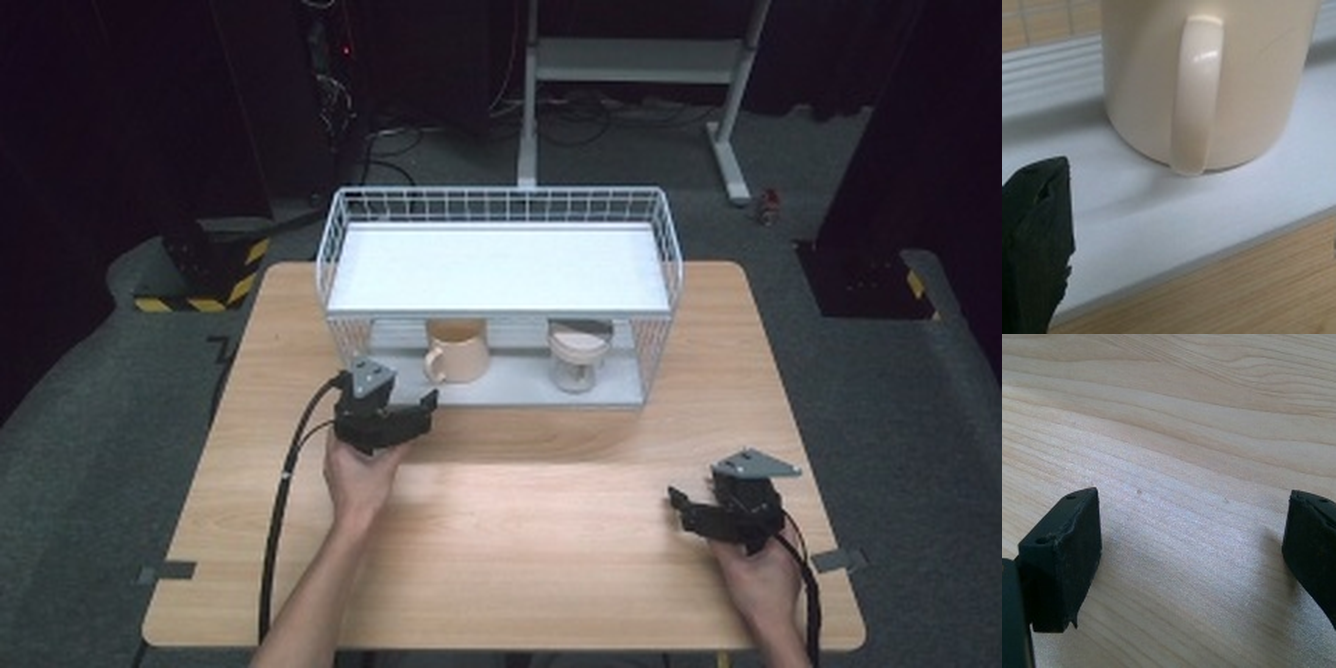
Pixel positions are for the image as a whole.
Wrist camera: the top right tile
From where this photo was taken, how far away is the cream ceramic mug seen at x=1203, y=28?
Options: 139 mm | 71 mm | 19 mm | 36 mm
=> 139 mm
How far into the scene is the point at x=1034, y=47, counting from the camera?
Options: 249 mm | 613 mm | 963 mm | 391 mm
=> 249 mm
What's the distance from my viewpoint to the point at x=1094, y=238?
Options: 175 mm | 84 mm
=> 175 mm
Please tell me the depth of the point at x=1116, y=119 as seen from the camera.
Options: 200 mm | 287 mm
=> 200 mm
How far from the cream ceramic mug seen at x=1203, y=28 is the point at x=1210, y=254?
Options: 174 mm | 365 mm | 84 mm | 40 mm
=> 84 mm
